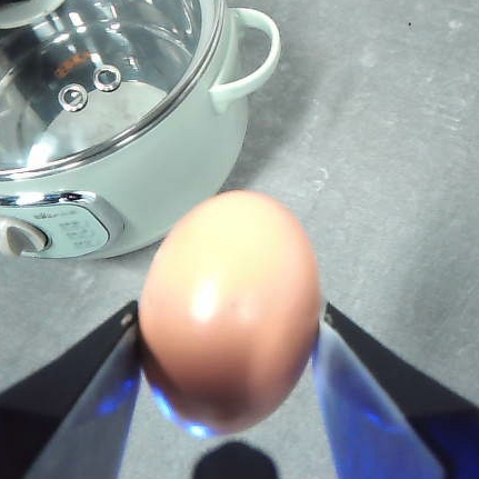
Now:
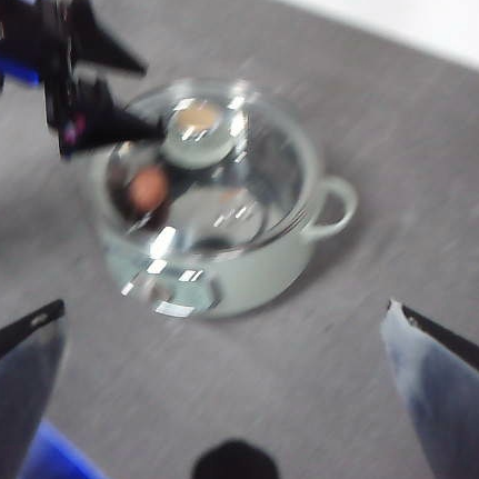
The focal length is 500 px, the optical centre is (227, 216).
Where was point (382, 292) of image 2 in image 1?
[349, 163]
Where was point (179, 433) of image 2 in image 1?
hidden
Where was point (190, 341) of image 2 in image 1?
[108, 289]
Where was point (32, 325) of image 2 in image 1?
on the gripper
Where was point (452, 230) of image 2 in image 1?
[428, 59]
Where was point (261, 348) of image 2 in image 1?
hidden
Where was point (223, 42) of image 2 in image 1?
out of view
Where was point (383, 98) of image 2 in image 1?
out of view
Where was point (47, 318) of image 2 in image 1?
on the gripper
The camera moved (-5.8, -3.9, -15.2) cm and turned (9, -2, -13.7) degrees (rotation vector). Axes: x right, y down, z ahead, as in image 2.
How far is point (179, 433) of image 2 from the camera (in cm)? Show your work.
Same point in image 1: hidden, so can't triangulate
Depth ≈ 47.7 cm
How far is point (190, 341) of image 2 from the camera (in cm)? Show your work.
Same point in image 1: (108, 289)
Lens distortion: small
Without the rotation = (108, 289) rotated by (-9, 2, 13.7) degrees = (99, 341)
Parallax in x = 99 − 190 = -91 px
Pixels from centre = 99 − 227 = -128 px
Depth = (focal length × move right − pixels from centre × move ahead) ÷ parallax = (500 × (-5.8) − (-128) × (-15.2)) ÷ (-91) = (-2900 − 1945.6) ÷ (-91) = -4845.6 ÷ (-91) = 53.2 cm
